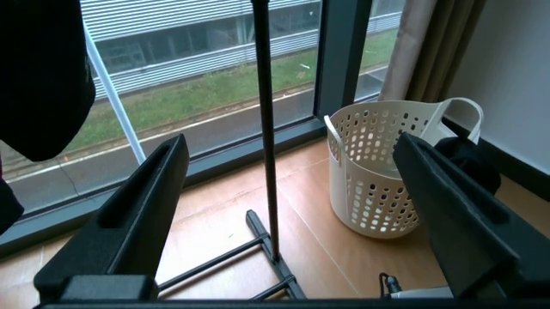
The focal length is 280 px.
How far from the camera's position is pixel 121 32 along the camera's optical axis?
813mm

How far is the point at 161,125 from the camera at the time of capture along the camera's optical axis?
107.0cm

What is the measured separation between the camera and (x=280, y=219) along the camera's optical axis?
3.452 feet

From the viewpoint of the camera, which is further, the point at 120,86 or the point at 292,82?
the point at 292,82

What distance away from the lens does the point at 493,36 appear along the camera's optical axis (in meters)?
1.050

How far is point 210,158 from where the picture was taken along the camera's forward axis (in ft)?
4.052

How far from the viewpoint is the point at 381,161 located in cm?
109.1

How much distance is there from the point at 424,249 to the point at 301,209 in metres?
0.447

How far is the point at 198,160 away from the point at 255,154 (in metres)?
0.256

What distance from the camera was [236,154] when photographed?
125.3 cm

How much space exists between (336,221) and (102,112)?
3.007 feet

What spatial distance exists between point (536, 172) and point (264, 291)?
111.6cm

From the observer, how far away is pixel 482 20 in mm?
1057

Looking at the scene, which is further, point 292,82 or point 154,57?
point 292,82

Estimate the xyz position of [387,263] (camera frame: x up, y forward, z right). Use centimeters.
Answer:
(-36.3, 91.3, 37.9)

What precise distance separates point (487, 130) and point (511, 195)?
0.287 m

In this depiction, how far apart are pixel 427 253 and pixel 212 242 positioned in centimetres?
74.0

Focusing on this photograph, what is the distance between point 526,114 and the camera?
40.98 inches

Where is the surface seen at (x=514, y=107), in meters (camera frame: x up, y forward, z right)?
(0.181, 1.069, 0.941)

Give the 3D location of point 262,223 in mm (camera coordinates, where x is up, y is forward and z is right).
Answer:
(-260, 1046, -36)
